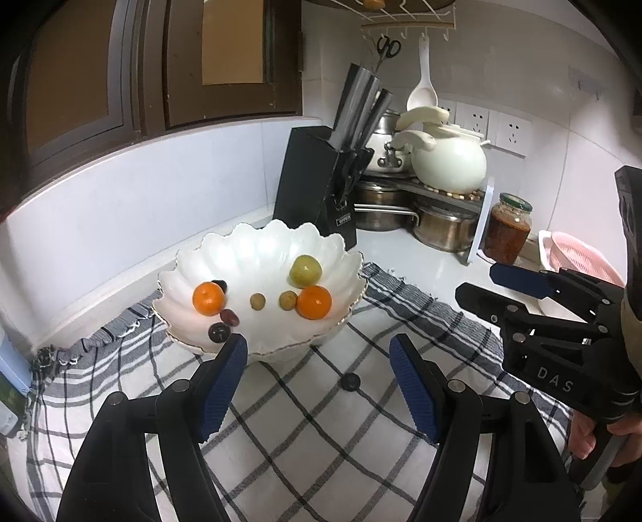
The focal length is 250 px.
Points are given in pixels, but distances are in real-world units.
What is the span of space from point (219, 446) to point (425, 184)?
0.521 metres

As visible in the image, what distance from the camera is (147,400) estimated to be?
2.59 inches

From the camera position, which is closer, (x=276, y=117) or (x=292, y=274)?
(x=292, y=274)

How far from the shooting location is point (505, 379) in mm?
226

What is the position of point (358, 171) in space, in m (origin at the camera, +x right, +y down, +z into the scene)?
(0.068, -0.166, 0.378)

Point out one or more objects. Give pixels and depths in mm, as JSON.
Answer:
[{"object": "white kettle", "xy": [450, 165], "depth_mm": 359}, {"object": "white scalloped bowl", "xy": [257, 237], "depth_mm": 422}, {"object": "green fruit", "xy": [305, 271], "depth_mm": 349}, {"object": "black knife block", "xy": [321, 189], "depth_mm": 377}]

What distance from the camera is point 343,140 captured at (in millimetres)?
319

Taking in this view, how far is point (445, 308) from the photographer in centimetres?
33.0

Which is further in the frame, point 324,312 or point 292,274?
point 292,274

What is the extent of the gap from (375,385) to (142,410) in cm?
23.7

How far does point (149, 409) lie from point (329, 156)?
1.180 ft

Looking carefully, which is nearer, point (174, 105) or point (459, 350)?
point (459, 350)

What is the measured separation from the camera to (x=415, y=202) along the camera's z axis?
18.95 inches

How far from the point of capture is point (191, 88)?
0.323 metres

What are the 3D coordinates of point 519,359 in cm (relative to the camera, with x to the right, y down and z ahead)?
(8.9, 3.8, 7.7)

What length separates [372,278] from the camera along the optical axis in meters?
0.401

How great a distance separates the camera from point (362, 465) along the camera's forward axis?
0.172 m

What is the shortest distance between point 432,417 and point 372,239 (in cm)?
47.7
